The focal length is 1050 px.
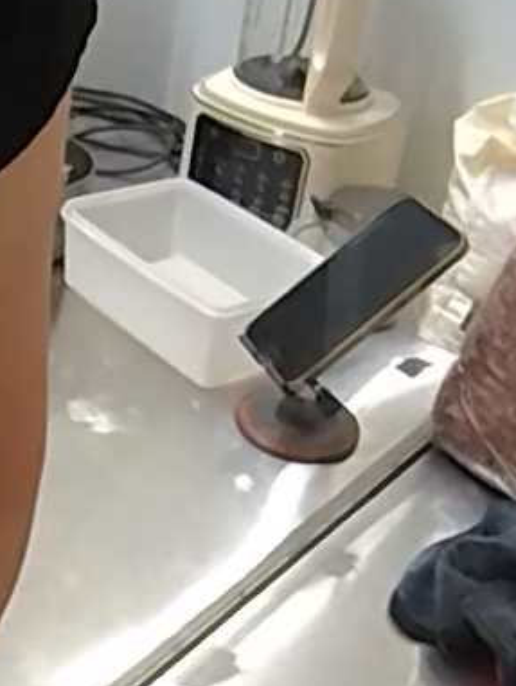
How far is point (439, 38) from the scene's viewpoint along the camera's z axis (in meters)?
1.05

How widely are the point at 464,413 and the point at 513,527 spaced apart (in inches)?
5.25

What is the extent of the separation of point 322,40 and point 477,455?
0.39m

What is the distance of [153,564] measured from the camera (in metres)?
0.66

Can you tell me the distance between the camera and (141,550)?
0.67m

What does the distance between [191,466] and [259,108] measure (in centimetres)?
39.2

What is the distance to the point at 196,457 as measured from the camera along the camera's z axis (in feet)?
2.49

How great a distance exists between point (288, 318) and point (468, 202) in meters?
0.26

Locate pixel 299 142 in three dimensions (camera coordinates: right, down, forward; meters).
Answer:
(0.037, -0.181, 0.954)

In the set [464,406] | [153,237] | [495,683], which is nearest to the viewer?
[495,683]

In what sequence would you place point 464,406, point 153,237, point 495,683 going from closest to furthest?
point 495,683 → point 464,406 → point 153,237

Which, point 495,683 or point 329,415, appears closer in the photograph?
point 495,683

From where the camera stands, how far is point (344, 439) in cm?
78.6

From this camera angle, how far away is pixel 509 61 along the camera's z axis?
39.78 inches

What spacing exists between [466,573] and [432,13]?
2.034ft

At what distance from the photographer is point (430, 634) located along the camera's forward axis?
24.90 inches

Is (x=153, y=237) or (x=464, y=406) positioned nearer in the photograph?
(x=464, y=406)

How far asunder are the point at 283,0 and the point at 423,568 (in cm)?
55.4

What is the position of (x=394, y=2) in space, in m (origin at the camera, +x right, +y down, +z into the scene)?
(0.135, -0.340, 1.063)

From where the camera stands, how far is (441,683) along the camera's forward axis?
61.6 centimetres

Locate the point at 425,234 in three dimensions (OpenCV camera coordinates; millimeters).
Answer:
(115, -75, 736)

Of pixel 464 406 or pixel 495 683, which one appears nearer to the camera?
pixel 495 683

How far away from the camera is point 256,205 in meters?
0.97
